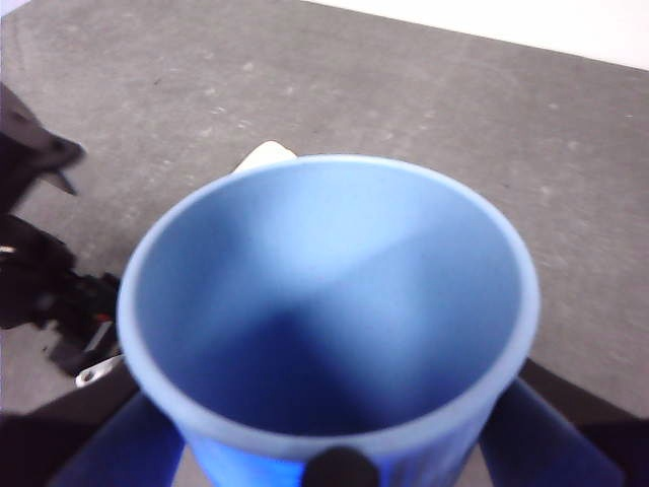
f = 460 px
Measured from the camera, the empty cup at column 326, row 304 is 5 in away.
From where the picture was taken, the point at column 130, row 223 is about 18 in away.
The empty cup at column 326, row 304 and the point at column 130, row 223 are 15 in apart.
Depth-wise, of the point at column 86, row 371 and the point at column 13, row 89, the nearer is the point at column 86, row 371.
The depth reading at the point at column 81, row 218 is 18 in.
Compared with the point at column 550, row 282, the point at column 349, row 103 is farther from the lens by 6 in.
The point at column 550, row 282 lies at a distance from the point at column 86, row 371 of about 15 in.
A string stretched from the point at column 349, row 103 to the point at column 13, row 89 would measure 17 in.
